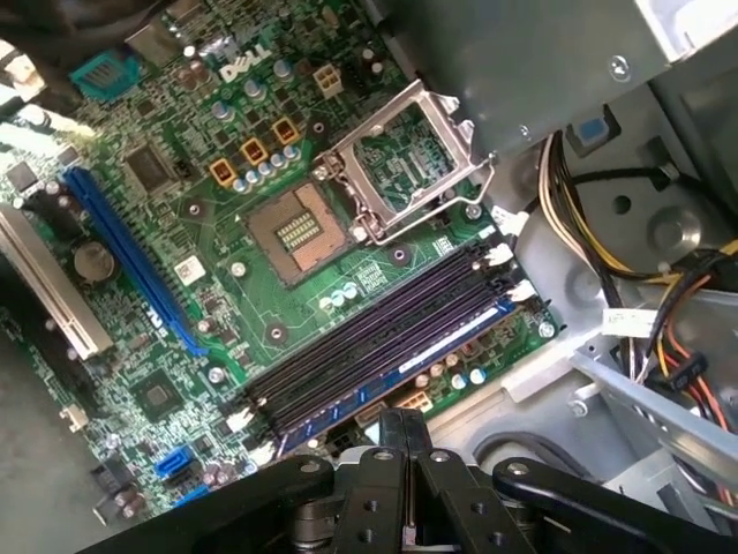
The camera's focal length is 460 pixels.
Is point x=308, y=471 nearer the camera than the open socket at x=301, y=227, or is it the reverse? That would be point x=308, y=471.
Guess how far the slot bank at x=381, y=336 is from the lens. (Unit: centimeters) About 23 centimeters from the camera.
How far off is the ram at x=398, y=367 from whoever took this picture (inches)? 9 inches or so.
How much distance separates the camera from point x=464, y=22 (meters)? Estimated at 0.16 meters.
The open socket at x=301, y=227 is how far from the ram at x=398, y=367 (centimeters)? 8 centimeters
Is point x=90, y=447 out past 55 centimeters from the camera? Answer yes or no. no
